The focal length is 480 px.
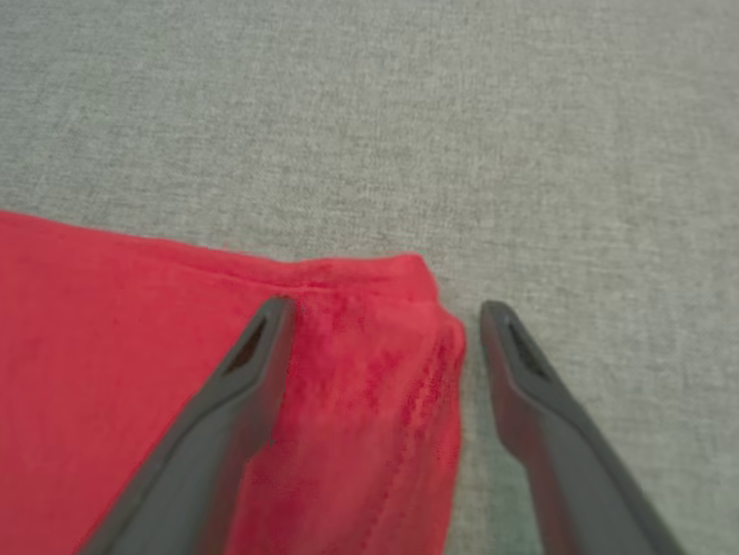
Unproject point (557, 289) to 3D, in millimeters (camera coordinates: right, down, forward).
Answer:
(45, 3, 111)

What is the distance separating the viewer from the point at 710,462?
95mm

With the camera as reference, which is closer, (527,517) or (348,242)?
(527,517)

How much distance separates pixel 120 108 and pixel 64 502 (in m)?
0.10

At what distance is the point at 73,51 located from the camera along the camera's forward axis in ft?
0.49

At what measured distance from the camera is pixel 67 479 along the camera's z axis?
0.309ft

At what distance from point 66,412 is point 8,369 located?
0.02 m

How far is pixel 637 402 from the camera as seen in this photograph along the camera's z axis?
100mm

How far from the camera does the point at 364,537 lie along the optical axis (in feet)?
0.28

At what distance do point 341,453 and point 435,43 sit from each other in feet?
0.40

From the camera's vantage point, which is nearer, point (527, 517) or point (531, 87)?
point (527, 517)

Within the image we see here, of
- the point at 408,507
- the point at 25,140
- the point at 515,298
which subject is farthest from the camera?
the point at 25,140

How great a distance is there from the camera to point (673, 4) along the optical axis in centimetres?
15.5

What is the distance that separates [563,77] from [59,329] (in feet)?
0.49

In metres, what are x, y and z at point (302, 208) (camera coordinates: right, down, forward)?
(-0.017, -0.018, 0.122)

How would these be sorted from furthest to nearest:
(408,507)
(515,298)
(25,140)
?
(25,140) > (515,298) > (408,507)

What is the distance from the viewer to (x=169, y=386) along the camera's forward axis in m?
0.10

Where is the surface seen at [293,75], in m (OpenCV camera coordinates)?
(-0.022, -0.060, 0.142)

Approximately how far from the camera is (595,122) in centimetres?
13.1

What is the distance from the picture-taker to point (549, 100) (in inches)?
5.32

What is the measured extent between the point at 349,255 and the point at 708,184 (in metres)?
0.10

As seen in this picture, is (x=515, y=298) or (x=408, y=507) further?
(x=515, y=298)

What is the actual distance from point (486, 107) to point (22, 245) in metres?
0.13
